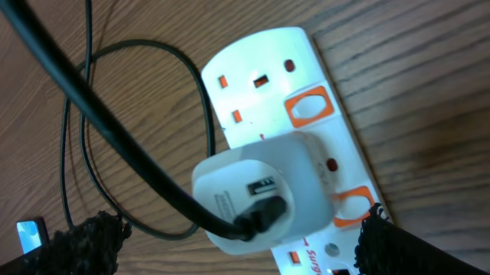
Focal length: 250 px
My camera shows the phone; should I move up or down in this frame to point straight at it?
Down
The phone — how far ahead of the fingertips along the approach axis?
0.188 m
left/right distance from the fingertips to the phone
0.299 m to the left
